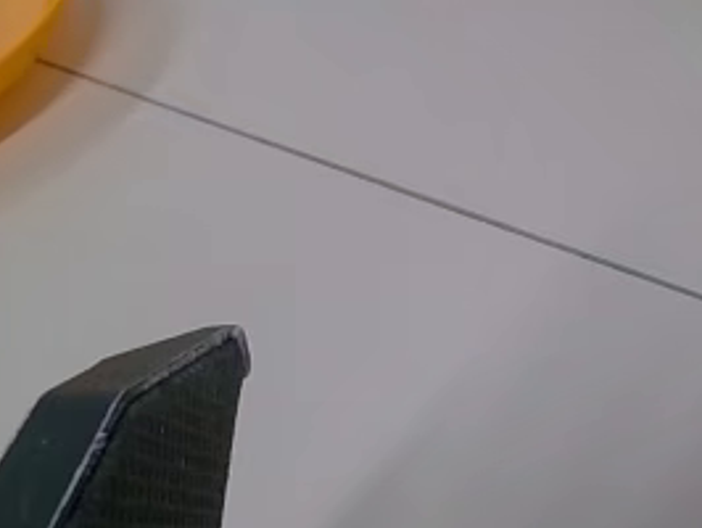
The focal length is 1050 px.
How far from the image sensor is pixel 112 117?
299mm

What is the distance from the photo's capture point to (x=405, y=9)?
325mm

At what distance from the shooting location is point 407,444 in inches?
7.35

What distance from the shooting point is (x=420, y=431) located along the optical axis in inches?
7.42

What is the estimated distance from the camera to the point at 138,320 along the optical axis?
0.754ft

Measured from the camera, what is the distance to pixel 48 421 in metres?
0.077

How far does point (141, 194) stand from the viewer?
26.9cm

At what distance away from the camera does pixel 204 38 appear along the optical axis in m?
0.327

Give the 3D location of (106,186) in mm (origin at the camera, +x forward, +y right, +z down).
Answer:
(274, -62, -20)

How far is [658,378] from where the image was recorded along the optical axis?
0.624 ft

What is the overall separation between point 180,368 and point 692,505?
0.109 meters

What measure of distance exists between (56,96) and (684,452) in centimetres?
21.2

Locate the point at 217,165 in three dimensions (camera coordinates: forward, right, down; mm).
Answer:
(273, -34, -25)

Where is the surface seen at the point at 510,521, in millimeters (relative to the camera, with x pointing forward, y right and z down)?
(170, 27, 43)
